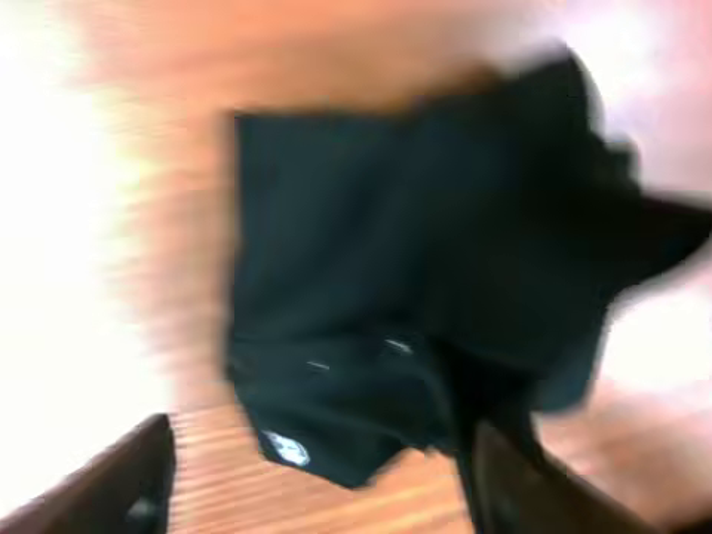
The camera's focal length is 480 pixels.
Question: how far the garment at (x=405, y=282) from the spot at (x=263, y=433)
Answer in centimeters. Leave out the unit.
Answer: 11.3

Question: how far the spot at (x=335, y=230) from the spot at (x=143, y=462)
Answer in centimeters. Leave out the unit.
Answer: 16.0

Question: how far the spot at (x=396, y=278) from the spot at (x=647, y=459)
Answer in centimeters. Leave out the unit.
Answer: 27.7

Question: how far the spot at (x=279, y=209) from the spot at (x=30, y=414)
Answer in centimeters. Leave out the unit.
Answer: 16.9

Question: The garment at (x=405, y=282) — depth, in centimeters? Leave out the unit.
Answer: 24.0

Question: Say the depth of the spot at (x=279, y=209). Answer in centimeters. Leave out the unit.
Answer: 22.2

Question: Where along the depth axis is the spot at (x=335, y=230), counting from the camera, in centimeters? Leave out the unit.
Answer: 22.6

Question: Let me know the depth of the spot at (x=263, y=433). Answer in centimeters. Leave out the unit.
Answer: 25.8

